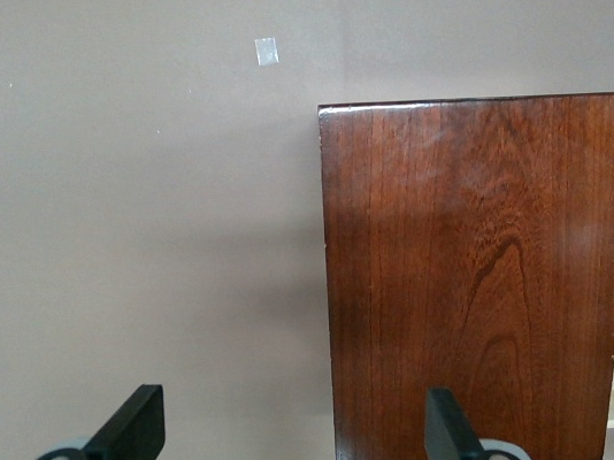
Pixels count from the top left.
proximity winner pixel (469, 299) vs pixel (469, 28) - Pixel (469, 299).
proximity winner pixel (179, 105) vs pixel (401, 196) - Pixel (401, 196).
proximity winner pixel (522, 51) vs pixel (581, 288) - Pixel (581, 288).
pixel (96, 1) observed depth - 21 in.
Euclidean distance pixel (96, 1) to pixel (522, 51) - 20 in.
pixel (581, 288) to pixel (469, 299) dist - 4 in.
point-to-point distance pixel (401, 196)–pixel (469, 28) - 12 in.
